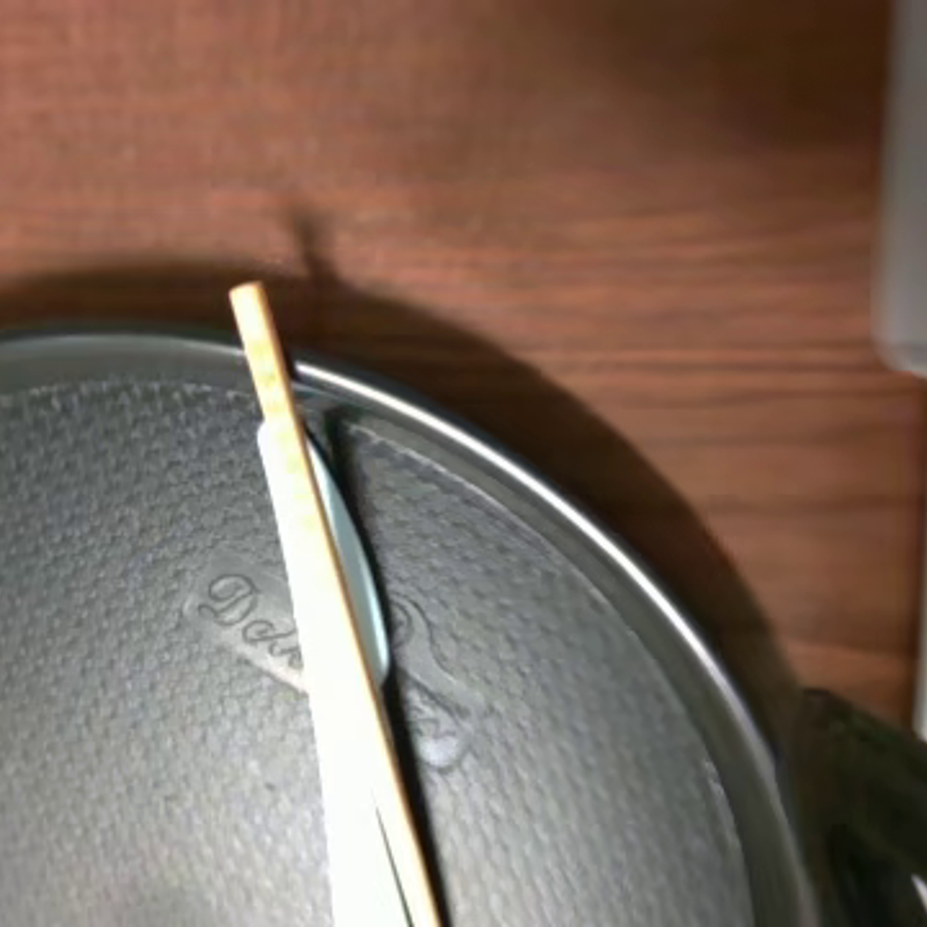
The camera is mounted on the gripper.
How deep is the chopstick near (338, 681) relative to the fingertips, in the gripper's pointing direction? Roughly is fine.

around 10 centimeters

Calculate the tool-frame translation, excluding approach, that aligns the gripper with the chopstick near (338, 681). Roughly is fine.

left: 1 centimeter, down: 7 centimeters

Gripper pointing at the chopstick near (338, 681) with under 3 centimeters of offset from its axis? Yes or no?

no

